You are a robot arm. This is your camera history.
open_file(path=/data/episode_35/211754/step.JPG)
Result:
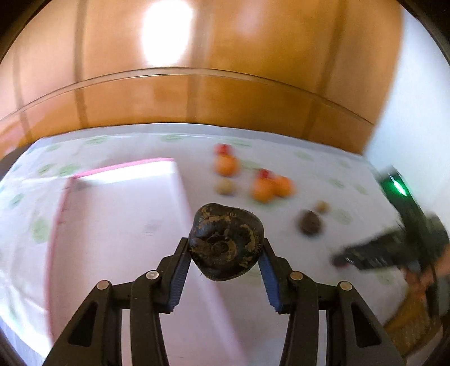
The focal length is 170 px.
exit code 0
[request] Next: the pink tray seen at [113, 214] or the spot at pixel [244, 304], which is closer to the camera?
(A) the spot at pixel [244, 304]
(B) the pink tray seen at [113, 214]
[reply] A
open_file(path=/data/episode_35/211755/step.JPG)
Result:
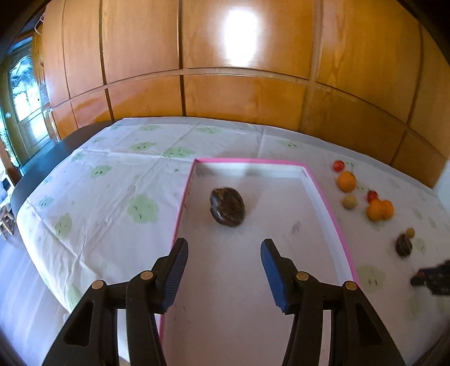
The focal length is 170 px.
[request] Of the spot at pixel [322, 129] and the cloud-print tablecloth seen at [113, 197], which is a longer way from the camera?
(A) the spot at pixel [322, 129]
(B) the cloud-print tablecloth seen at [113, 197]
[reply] A
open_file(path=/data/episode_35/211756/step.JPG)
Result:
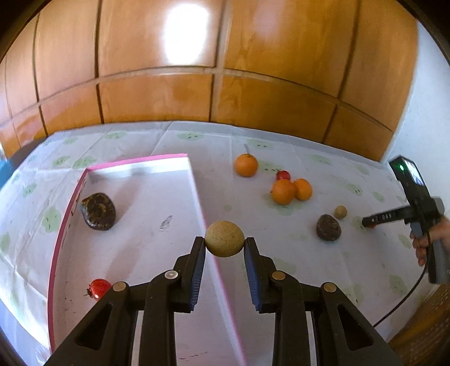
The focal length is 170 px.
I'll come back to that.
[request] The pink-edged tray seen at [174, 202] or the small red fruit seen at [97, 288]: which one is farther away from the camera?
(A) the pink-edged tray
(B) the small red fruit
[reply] A
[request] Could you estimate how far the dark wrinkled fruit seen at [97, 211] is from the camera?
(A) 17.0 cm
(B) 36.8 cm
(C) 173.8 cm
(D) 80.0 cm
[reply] A
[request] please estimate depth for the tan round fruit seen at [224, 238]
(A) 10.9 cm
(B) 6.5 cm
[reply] A
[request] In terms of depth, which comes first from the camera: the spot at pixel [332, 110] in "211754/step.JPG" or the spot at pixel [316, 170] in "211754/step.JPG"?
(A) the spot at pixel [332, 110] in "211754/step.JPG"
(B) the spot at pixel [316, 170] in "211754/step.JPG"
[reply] B
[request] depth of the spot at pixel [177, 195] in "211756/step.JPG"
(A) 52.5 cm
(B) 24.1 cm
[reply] B
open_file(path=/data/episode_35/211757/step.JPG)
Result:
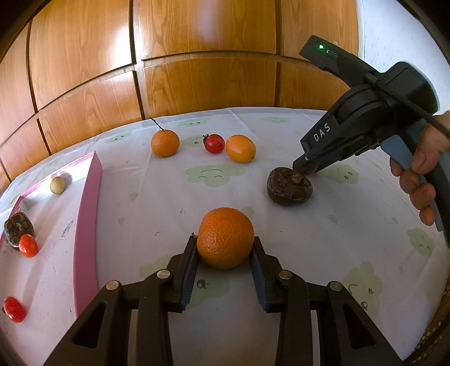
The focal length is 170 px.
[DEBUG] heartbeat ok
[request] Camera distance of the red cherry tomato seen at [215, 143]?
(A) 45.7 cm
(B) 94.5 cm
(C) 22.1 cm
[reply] C
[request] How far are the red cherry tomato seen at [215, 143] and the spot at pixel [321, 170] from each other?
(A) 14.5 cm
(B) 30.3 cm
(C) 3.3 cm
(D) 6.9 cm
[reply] A
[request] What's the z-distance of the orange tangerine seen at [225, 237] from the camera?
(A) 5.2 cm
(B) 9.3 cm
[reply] B
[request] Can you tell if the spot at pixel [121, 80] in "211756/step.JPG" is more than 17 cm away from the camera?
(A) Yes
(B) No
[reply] A
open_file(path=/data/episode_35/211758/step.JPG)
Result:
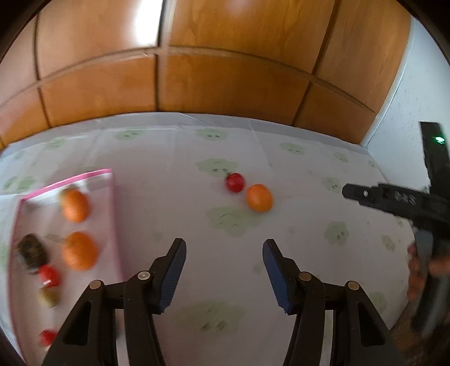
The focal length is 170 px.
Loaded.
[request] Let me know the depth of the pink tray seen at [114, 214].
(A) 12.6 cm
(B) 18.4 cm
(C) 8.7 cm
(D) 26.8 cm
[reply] B
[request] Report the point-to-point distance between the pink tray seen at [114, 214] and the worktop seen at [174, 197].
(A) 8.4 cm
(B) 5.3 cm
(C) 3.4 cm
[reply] A
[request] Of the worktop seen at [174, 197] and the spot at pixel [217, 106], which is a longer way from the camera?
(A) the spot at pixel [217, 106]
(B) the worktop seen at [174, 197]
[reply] A
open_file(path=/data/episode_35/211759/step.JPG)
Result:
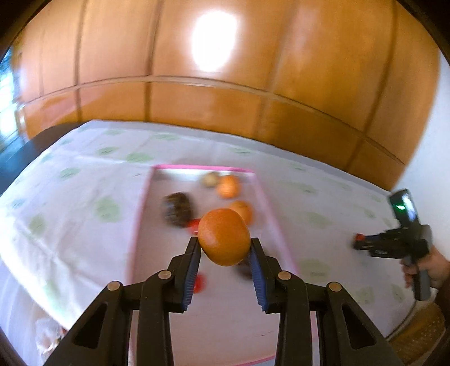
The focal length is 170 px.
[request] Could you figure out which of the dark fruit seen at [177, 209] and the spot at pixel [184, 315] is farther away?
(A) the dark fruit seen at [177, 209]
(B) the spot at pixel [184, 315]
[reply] A
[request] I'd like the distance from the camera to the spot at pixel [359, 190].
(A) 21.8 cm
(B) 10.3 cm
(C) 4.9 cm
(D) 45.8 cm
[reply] D
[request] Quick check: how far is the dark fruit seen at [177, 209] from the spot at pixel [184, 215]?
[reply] 1.3 cm.
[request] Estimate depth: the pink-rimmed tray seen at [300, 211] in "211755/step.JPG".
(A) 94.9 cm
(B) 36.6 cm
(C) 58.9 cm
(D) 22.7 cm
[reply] D
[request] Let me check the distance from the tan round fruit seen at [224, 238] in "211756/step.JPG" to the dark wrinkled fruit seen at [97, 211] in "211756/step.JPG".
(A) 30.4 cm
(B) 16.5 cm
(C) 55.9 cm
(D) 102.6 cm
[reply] B
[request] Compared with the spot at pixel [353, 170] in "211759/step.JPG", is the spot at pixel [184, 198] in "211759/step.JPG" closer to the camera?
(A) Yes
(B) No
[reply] A
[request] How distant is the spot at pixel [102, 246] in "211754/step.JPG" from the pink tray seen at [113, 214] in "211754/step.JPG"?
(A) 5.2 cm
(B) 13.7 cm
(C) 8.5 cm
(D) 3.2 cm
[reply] A
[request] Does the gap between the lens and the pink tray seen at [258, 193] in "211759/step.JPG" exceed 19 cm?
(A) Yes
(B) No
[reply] A
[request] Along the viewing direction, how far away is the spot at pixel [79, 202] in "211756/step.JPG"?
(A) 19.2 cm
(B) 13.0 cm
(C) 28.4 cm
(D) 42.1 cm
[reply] A
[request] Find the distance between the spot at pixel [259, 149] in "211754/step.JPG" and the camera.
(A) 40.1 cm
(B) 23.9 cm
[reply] A
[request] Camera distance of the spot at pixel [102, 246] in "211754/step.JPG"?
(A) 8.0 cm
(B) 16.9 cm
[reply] B
